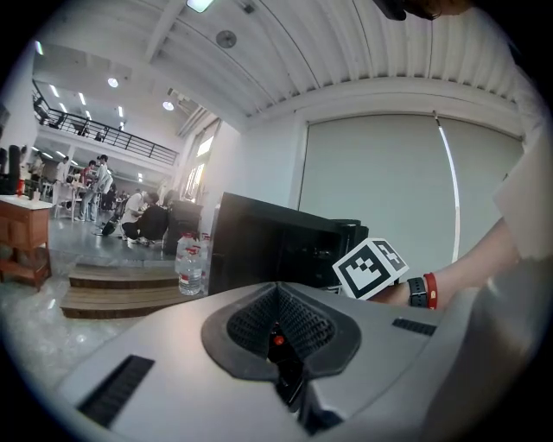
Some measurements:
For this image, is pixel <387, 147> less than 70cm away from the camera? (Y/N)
N

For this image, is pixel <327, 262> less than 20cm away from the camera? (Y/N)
N

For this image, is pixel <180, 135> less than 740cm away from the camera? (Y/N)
Y

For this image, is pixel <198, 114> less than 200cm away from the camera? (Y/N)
N

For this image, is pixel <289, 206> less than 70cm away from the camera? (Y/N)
N

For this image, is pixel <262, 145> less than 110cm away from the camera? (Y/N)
N

